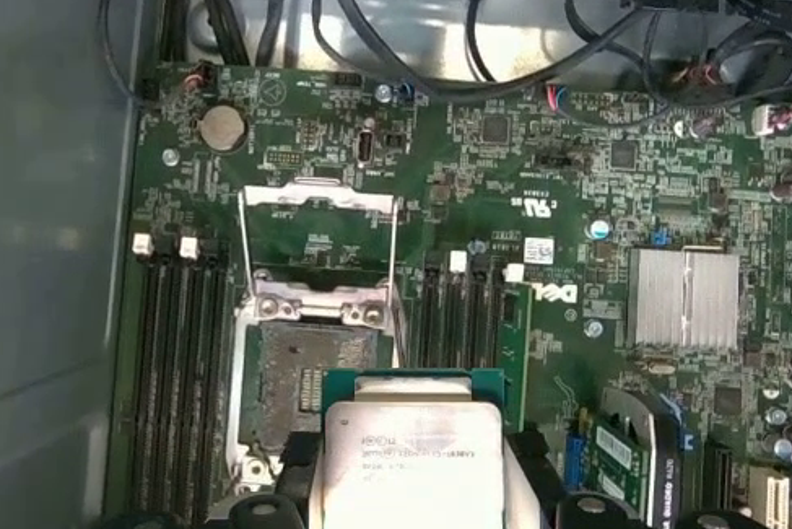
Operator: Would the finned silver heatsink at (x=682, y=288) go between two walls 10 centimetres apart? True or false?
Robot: True
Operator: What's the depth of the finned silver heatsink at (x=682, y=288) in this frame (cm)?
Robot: About 27.5 centimetres
